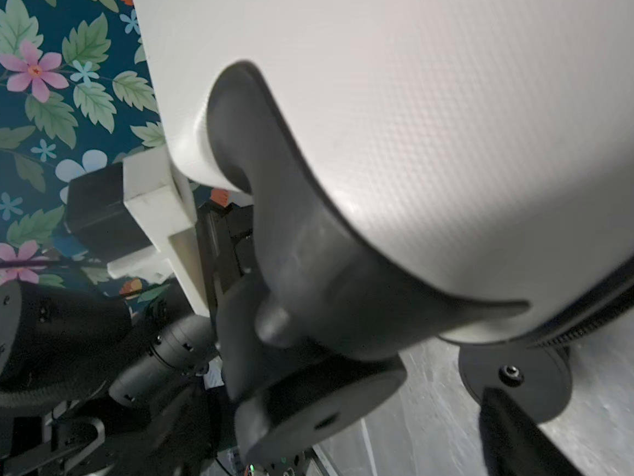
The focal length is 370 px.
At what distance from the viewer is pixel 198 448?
0.331 feet

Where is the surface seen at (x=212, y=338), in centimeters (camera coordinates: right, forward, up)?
(-6.4, 24.0, -5.7)

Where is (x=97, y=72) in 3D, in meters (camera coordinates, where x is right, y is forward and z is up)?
(-0.313, 0.521, 0.223)

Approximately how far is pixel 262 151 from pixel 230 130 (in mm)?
15

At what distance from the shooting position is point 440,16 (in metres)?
0.050

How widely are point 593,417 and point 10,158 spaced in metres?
0.676

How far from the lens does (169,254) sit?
18.3 centimetres

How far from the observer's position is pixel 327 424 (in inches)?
5.05

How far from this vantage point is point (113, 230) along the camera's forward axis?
165 millimetres

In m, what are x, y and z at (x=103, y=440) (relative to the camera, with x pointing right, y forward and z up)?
(-0.142, 0.268, -0.124)

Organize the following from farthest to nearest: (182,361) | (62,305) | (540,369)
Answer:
(182,361) → (62,305) → (540,369)

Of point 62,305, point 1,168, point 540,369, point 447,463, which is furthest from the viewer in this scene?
point 1,168

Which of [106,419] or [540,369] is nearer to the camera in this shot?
[540,369]

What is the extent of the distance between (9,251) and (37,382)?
0.468m

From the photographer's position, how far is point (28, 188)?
0.541 meters

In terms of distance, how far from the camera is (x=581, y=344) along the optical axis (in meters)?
0.216

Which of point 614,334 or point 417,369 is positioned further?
point 417,369

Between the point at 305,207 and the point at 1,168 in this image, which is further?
the point at 1,168

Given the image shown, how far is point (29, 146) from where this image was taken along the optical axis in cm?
51.9

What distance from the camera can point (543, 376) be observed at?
0.193m

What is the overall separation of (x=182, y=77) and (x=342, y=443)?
35.9 cm

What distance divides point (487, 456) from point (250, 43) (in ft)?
0.349

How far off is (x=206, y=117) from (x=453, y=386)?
10.41 inches
